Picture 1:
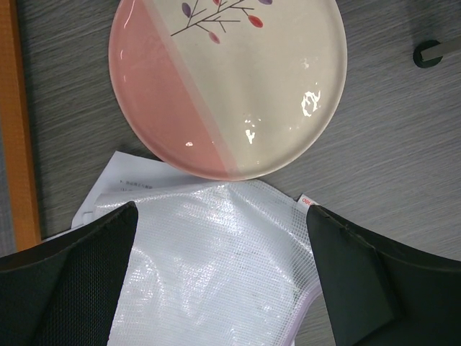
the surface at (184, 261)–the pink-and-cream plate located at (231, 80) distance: 18.2 centimeters
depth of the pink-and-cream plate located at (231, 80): 25.9 centimeters
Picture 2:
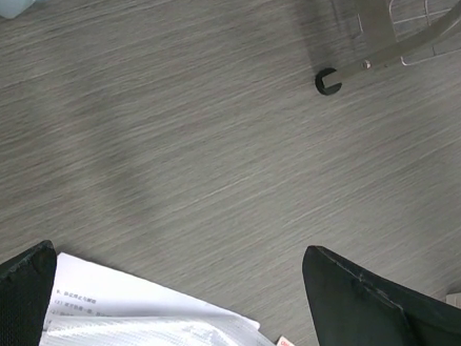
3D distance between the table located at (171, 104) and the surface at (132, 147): 4.7 centimeters
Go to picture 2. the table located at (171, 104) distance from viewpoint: 33.4 centimeters
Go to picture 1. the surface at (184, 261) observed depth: 28.5 centimeters
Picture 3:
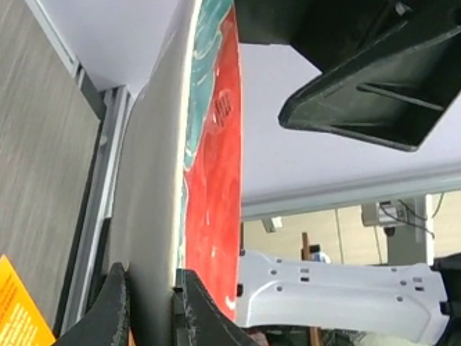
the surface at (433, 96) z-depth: 26.1 centimeters
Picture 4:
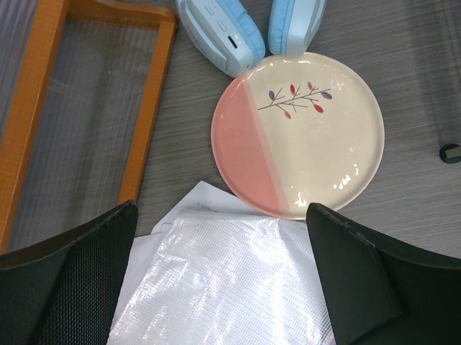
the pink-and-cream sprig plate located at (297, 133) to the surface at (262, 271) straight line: 17.7 centimeters
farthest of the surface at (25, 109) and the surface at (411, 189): the surface at (411, 189)
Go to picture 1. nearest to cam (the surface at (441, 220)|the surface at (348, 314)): the surface at (348, 314)
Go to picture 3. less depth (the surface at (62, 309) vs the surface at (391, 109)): the surface at (391, 109)
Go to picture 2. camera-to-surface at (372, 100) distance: 40.3 centimeters
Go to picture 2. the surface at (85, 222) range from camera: 30.7 centimeters
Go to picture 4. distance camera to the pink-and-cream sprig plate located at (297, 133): 35.7 centimeters
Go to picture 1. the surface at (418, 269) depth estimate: 6.5 centimeters
